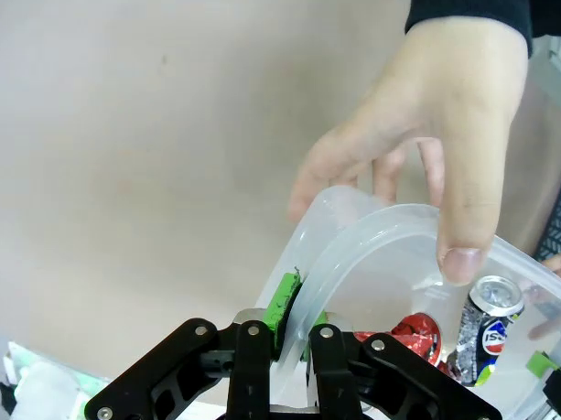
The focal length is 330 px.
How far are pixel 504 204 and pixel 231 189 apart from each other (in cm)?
35.9

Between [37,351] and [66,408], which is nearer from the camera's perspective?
[37,351]

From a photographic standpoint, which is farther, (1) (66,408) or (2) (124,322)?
(1) (66,408)

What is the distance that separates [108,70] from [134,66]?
2.8 centimetres

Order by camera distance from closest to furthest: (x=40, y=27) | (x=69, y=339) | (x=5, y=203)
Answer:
(x=40, y=27), (x=5, y=203), (x=69, y=339)

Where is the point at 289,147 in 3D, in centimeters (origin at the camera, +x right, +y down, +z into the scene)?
(0.9, -6.2, 32.6)

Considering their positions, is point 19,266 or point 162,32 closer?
point 162,32

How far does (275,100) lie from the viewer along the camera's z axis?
12.19 inches

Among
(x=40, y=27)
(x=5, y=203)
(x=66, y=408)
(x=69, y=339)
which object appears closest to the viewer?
(x=40, y=27)

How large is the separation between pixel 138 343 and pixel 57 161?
0.246 m

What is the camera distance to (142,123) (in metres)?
0.300

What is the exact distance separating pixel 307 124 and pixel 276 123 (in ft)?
0.102

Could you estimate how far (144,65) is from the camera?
0.927 ft

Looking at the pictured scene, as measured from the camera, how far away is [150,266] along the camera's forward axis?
1.142 ft

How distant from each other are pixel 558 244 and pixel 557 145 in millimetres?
149

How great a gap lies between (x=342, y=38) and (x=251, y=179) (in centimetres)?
17.1

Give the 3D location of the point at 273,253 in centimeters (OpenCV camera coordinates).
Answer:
(-0.8, 4.7, 35.9)

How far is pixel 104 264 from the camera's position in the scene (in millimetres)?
341

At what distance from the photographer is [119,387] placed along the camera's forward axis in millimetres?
76

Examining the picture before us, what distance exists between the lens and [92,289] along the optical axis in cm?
34.8

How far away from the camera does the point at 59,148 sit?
0.294 m

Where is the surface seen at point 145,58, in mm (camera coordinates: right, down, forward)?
(-131, -148, 280)

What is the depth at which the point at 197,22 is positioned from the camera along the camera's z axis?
0.276 meters
